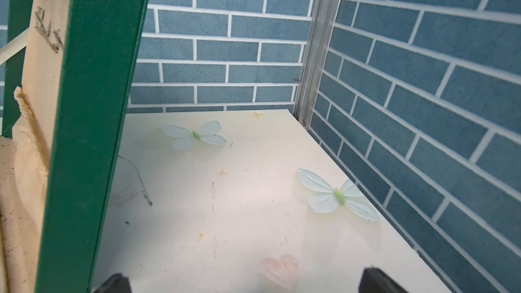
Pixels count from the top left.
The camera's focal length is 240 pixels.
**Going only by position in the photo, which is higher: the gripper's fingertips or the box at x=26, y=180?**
the box at x=26, y=180

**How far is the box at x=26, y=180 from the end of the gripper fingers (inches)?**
approximately 8.0 inches

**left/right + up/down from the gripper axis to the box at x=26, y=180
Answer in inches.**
left: 6.9 inches and down: 1.0 inches

